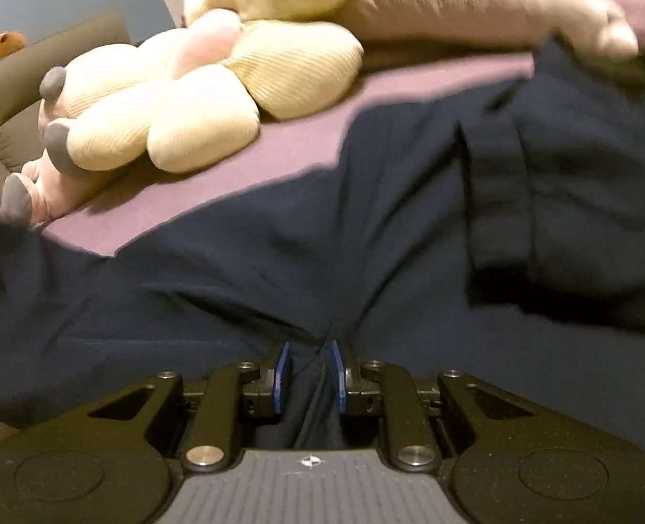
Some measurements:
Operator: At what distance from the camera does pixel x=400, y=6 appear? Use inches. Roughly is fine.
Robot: 15 inches
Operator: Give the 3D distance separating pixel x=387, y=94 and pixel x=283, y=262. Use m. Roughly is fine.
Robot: 0.31 metres
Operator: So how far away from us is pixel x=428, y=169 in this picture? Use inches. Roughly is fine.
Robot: 7 inches
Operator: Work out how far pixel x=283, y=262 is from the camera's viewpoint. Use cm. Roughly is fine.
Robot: 16 centimetres
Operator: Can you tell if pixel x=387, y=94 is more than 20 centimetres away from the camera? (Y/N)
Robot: Y
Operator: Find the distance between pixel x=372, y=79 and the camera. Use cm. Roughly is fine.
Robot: 44 centimetres
